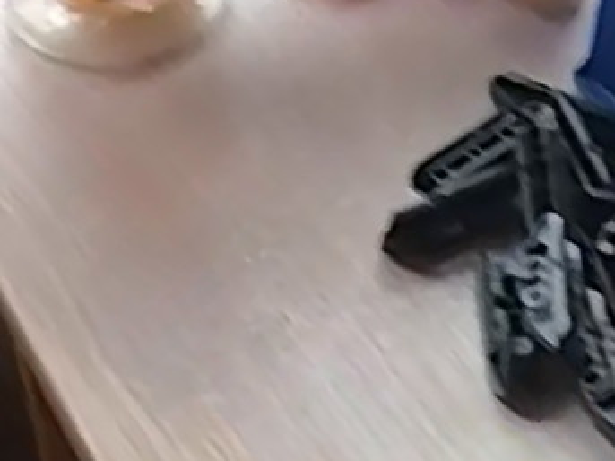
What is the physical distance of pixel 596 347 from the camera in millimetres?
446

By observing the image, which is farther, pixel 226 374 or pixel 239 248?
pixel 239 248

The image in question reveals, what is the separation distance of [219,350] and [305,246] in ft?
0.23

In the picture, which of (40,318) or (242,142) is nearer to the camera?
(40,318)

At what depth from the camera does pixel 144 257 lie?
506 millimetres

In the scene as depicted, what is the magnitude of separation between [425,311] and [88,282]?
0.466ft

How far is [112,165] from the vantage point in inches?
20.89

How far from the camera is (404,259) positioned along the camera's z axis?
0.50m

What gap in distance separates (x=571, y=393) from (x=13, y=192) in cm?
24.8

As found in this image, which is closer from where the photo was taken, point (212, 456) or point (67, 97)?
point (212, 456)

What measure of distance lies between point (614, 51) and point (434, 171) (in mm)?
122

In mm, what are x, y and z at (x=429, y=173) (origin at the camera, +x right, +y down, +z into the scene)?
(55, -26, 511)

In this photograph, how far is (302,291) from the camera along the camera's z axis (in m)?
0.50

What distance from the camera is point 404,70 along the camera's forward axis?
584 mm

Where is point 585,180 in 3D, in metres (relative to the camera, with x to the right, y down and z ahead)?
(0.121, -0.022, 0.488)

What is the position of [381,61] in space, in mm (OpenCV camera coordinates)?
(38, -88, 591)

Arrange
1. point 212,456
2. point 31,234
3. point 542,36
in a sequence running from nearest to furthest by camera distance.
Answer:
point 212,456, point 31,234, point 542,36

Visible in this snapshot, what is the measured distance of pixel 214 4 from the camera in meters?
0.62

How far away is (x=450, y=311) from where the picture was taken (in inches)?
19.10

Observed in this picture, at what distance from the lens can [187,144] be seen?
1.828 feet

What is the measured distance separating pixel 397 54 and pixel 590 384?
225 mm

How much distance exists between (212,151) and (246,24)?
0.09m

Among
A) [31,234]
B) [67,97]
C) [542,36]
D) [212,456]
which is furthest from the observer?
[542,36]
